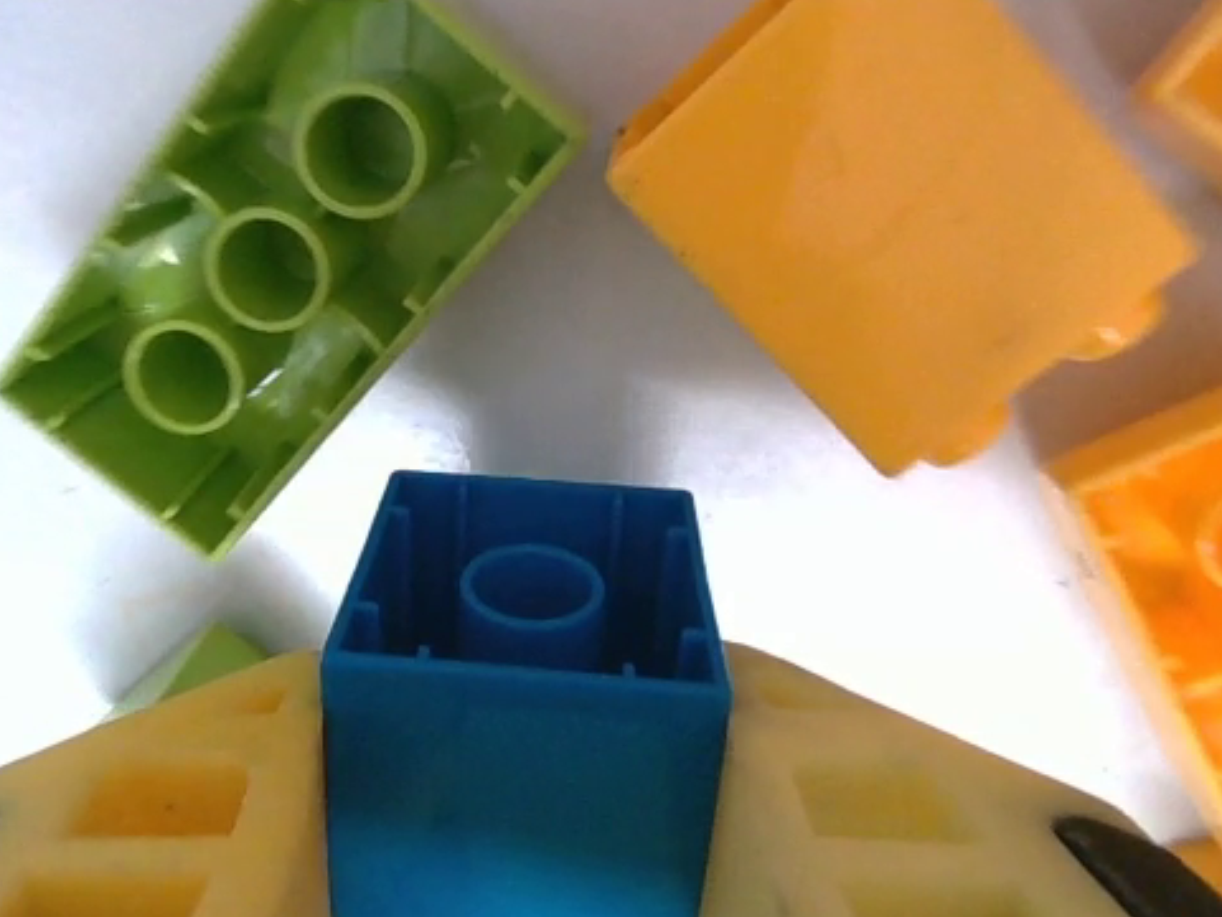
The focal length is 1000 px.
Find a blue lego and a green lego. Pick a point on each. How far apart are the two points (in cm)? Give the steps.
Blue lego: at (519, 638), depth ≈ 8.7 cm
Green lego: at (362, 146), depth ≈ 10.4 cm
Gap in the image plane ≈ 4.9 cm
Depth gap = 10.4 - 8.7 = 1.7 cm
Distance = sqrt(gap in the image plane^2 + depth gap^2) = sqrt(4.9^2 + 1.7^2) = 5.2 cm
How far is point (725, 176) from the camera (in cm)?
8.3
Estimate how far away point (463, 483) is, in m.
0.101
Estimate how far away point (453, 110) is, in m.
0.105
